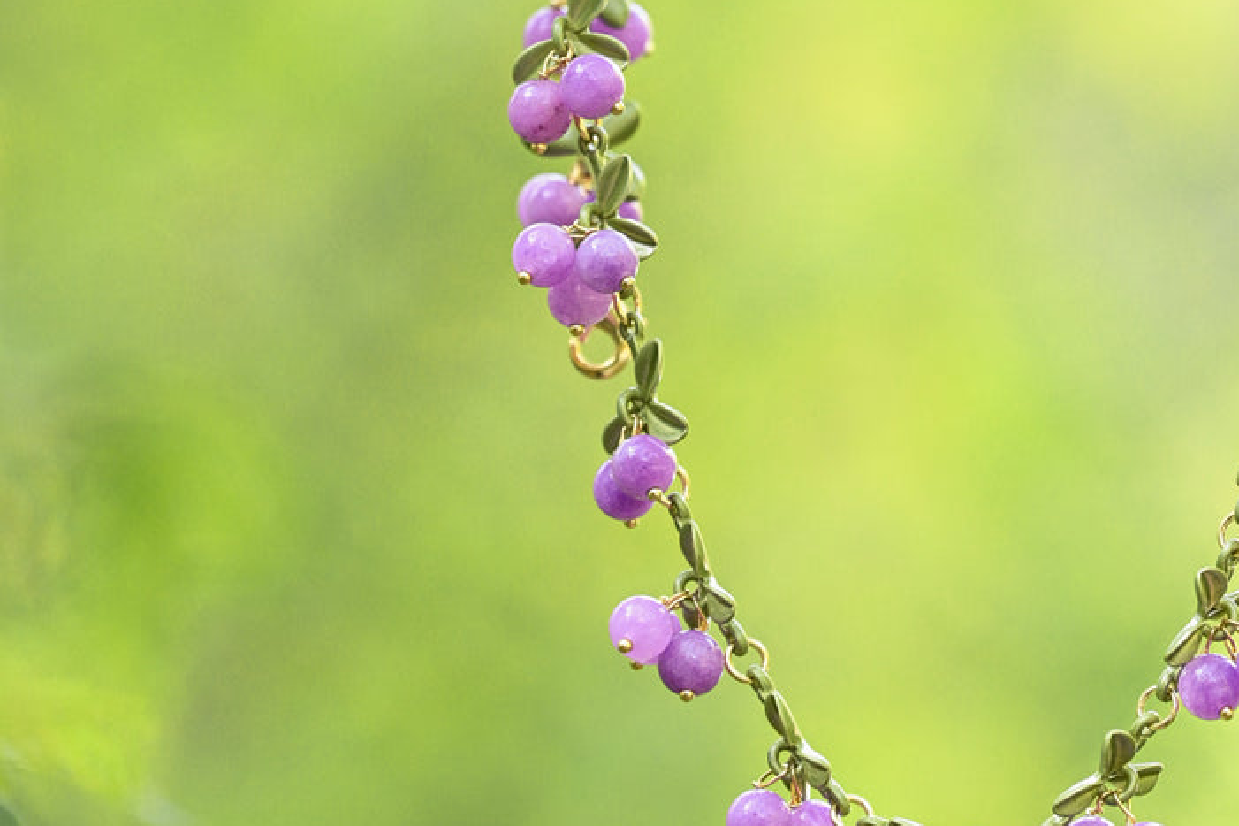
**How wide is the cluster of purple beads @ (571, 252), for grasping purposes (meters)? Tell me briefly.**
About 0.013 metres.

